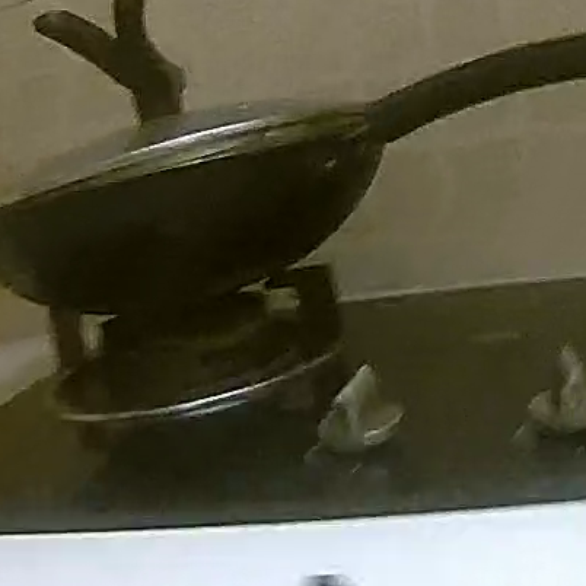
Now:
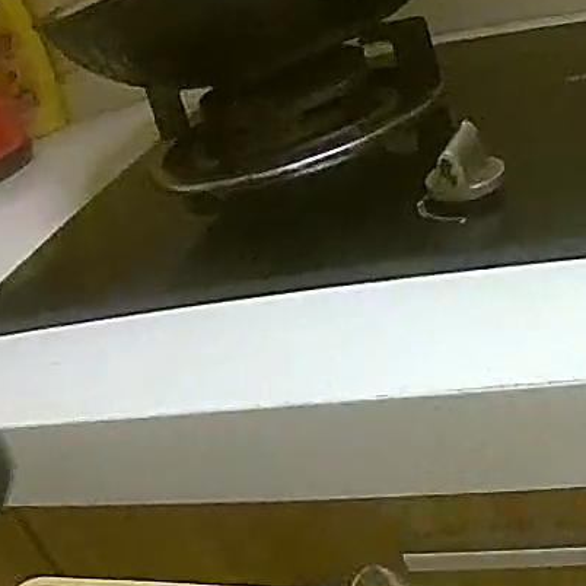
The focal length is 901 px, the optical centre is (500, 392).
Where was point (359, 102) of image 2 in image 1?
[258, 351]
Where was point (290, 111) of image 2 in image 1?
[189, 352]
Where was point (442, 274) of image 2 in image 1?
[333, 521]
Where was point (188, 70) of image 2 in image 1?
[93, 294]
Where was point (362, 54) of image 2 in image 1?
[265, 301]
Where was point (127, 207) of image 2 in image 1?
[18, 428]
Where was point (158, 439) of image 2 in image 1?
out of view
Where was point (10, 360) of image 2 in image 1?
out of view
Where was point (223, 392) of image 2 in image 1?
out of view
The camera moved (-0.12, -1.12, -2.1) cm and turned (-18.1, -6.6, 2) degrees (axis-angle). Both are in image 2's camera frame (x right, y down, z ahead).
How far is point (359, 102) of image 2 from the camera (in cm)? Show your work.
Match in image 1: (258, 351)
Lens distortion: too large to triangulate
Estimated depth: about 57.7 cm
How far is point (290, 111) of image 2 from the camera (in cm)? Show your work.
Match in image 1: (189, 352)
Lens distortion: too large to triangulate
Estimated depth: about 56.0 cm
